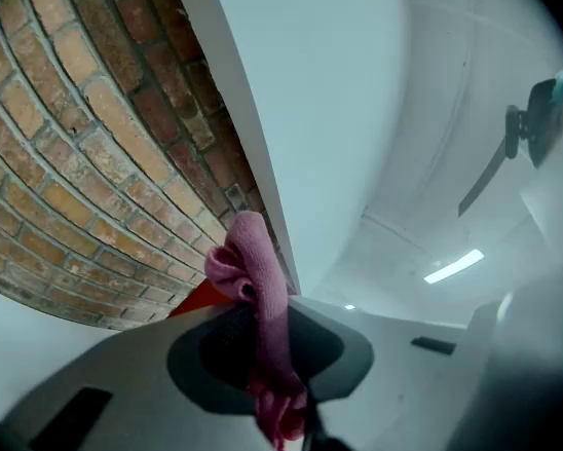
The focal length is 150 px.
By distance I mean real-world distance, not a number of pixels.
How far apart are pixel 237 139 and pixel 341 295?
3.077 meters

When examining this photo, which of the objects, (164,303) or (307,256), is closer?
(164,303)

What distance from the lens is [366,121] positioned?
0.529 meters

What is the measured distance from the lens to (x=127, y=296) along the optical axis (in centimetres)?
29.6

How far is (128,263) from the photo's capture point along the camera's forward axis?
0.883ft

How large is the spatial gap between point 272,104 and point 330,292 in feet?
10.187

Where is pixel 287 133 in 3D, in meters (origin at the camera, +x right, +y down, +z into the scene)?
(0.013, -0.172, 0.262)

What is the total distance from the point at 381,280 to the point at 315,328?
2.861 m

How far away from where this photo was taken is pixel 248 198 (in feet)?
1.579

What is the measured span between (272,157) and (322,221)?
1.619ft

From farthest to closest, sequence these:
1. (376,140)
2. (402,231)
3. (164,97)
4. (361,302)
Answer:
1. (361,302)
2. (402,231)
3. (376,140)
4. (164,97)

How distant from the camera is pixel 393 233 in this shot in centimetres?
198.6

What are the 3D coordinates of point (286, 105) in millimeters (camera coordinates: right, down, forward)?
(12, -204, 223)

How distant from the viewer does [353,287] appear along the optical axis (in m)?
2.535

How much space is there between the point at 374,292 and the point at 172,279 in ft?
9.614

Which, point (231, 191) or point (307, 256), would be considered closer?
point (231, 191)

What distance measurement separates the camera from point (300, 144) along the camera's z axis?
30.7cm

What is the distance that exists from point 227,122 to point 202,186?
16.1cm

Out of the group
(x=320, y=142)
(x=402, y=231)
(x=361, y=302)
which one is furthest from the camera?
(x=361, y=302)

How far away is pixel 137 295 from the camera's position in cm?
32.1

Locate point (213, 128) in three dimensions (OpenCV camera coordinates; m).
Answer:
(-0.143, -0.209, 0.280)

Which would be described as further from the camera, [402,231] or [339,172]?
[402,231]

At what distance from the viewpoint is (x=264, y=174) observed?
33.4 cm
